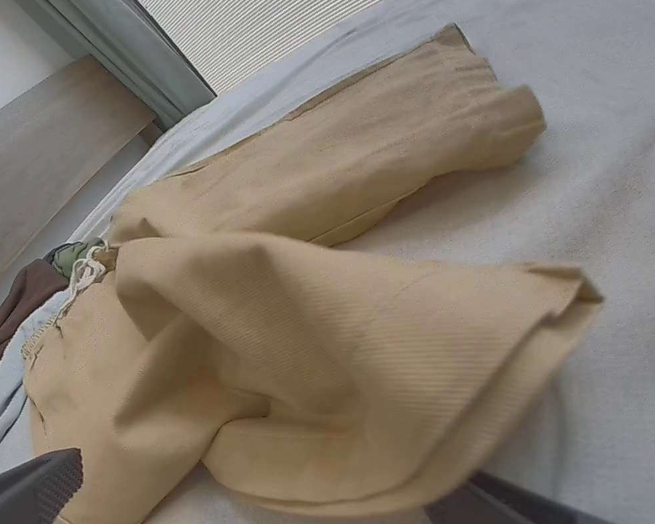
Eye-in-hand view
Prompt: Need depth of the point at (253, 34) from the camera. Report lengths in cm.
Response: Roughly 106.4 centimetres

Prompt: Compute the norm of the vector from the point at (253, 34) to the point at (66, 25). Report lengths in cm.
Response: Roughly 72.9 centimetres

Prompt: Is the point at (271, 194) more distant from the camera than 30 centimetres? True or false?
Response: False

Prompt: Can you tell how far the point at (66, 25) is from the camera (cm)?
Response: Roughly 90.7 centimetres

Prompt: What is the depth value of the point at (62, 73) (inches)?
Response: Roughly 36.2 inches

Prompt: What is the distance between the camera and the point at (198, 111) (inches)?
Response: Roughly 45.7 inches

